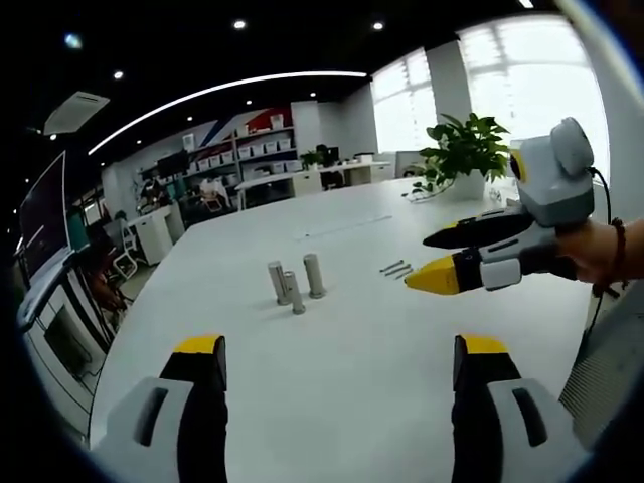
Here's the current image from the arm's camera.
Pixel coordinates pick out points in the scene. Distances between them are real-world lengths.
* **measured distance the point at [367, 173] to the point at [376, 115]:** 6 feet
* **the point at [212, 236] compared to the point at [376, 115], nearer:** the point at [212, 236]
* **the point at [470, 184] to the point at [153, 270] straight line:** 12 feet
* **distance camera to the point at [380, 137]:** 13 feet
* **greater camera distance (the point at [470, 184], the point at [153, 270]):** the point at [153, 270]
